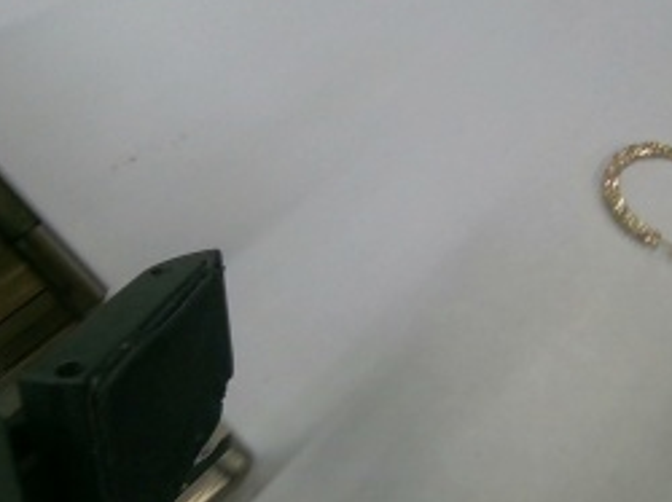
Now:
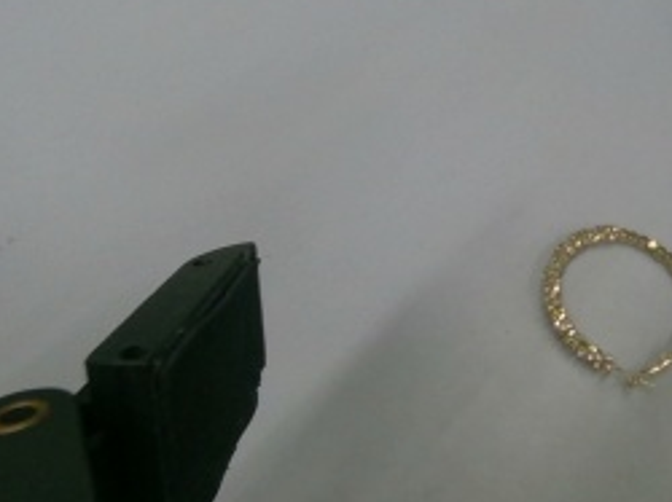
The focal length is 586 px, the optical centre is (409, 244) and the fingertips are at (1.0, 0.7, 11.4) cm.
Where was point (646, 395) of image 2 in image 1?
out of view
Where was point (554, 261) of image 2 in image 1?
[612, 166]
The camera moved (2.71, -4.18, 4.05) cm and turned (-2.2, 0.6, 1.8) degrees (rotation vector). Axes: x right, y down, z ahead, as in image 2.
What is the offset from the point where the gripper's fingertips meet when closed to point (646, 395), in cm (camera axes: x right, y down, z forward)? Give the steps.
Match in image 1: out of view, so can't triangulate
Depth by eye ≈ 14.6 cm
Right of the camera = (x - centre x) · depth / focal length = (646 - 409) · 14.6 / 586 = 5.9 cm
Down from the camera = (y - centre y) · depth / focal length = (395 - 244) · 14.6 / 586 = 3.8 cm
Offset = (right, down, depth) - fingertips = (5.9, 3.8, 14.6) - (1.0, 0.7, 11.4) = (4.9, 3.1, 3.2) cm
Between the fingers? no
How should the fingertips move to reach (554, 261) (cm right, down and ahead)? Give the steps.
Match in image 1: (612, 166)
Lens distortion: small
Without the rotation = (612, 166) rotated by (2.2, -0.6, -1.8) degrees = (603, 137)
Shift in y = 137 - 261 = -124 px
Pixels from centre = 137 - 244 = -107 px
Depth = (focal length · move down - pixels from centre · move ahead) / shift = (586 · (-4.18) - (-107) · 4.05) / (-124) = (-2449.48 - (-433.35)) / (-124) = -2016.13 / (-124) = 16.3 cm
Right of the camera = (x - centre x) · depth / focal length = (554 - 409) · 16.3 / 586 = 4.0 cm
Down from the camera = (y - centre y) · depth / focal length = (261 - 244) · 16.3 / 586 = 0.5 cm
Offset = (right, down, depth) - fingertips = (4.0, 0.5, 16.3) - (1.0, 0.7, 11.4) = (3.0, -0.2, 4.9) cm
Between the fingers? no
